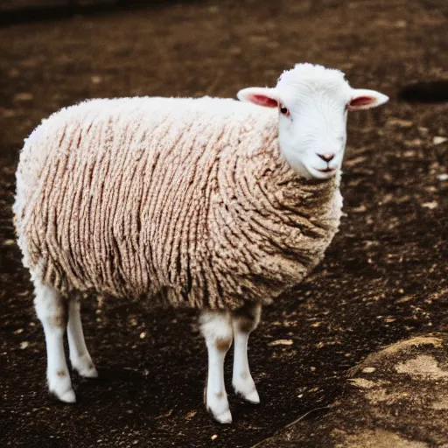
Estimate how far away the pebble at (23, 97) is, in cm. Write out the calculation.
Endpoints: (14, 96), (33, 96)
Real span ≈ 17.8 cm
Span in the image = 33 − 14 = 19 px
Focal length ≈ 810 px
Depth = focal length × real span / span in the image = 810 × 17.8 / 19 = 758.8 cm
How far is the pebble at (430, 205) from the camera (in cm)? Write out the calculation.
Endpoints: (421, 206), (438, 203)
Real span ≈ 10.5 cm
Span in the image = √((438 − 421)² + (206 − 203)²) = 17 px
Depth = focal length × real span / span in the image = 810 × 10.5 / 17 = 500.3 cm
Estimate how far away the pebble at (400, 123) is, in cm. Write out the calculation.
Endpoints: (387, 121), (412, 125)
Real span ≈ 20.2 cm
Span in the image = √((412 − 387)² + (125 − 121)²) = 25 px
Depth = focal length × real span / span in the image = 810 × 20.2 / 25 = 654.5 cm
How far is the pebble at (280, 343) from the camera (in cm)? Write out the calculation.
Endpoints: (268, 343), (293, 342)
Real span ≈ 12.5 cm
Span in the image = √((293 − 268)² + (343 − 342)²) = 25 px
Depth = focal length × real span / span in the image = 810 × 12.5 / 25 = 405.0 cm
